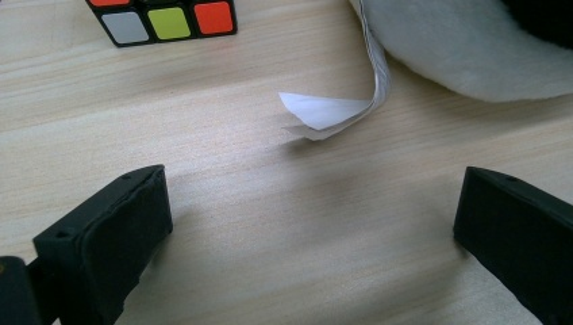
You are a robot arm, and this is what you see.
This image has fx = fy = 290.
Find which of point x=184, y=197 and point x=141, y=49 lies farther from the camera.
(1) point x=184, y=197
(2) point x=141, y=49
2
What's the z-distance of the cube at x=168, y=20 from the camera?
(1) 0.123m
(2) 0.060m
1
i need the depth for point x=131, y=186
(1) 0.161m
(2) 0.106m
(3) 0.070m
3
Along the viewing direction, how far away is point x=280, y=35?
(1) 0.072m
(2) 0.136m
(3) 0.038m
2
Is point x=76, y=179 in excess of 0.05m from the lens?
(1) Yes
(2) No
1
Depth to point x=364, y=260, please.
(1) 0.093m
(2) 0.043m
1
